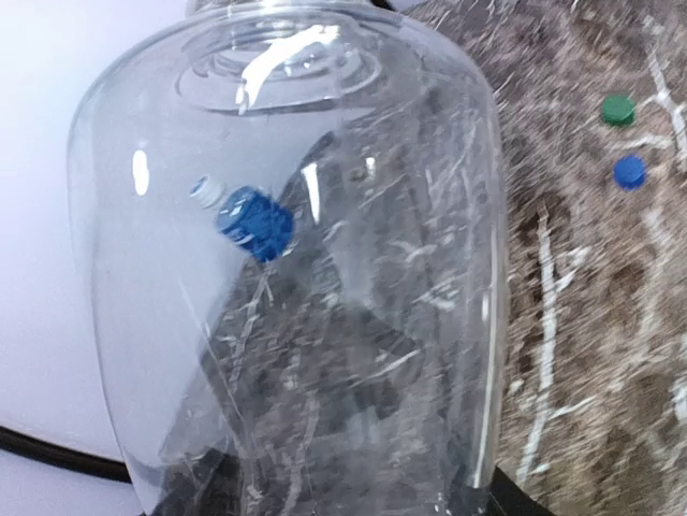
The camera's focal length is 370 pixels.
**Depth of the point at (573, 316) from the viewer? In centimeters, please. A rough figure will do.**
Somewhere near 25 cm.

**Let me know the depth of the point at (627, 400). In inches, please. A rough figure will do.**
About 8 in from the camera.

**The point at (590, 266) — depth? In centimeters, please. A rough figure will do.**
26 cm or so.

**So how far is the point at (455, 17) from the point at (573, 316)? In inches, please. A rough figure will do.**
About 23 in.

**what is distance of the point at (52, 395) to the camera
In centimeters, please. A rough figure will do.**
It's about 44 cm away.

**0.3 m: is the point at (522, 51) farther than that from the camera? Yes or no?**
yes

